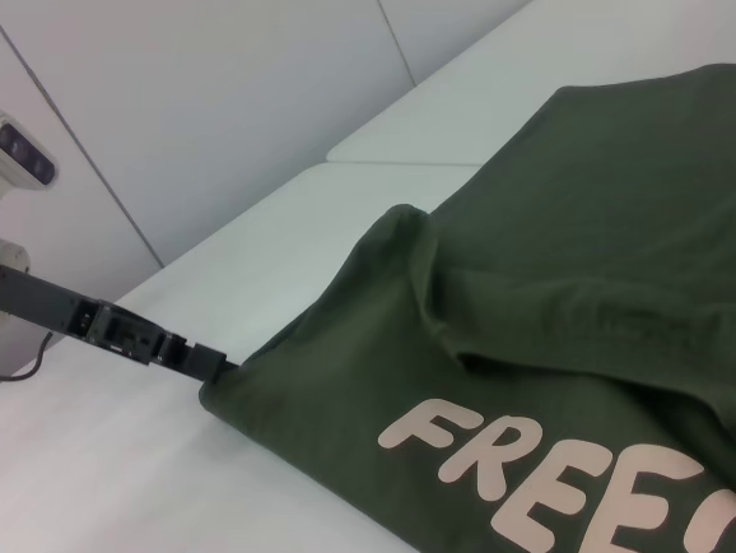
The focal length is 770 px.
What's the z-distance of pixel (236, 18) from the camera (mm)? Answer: About 853 millimetres
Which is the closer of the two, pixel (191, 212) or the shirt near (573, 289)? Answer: The shirt near (573, 289)
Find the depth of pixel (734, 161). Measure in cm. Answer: About 47.9 centimetres
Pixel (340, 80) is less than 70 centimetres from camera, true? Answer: No
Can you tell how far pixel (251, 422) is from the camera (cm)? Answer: About 47.3 centimetres
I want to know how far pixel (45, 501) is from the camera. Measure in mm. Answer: About 517 millimetres
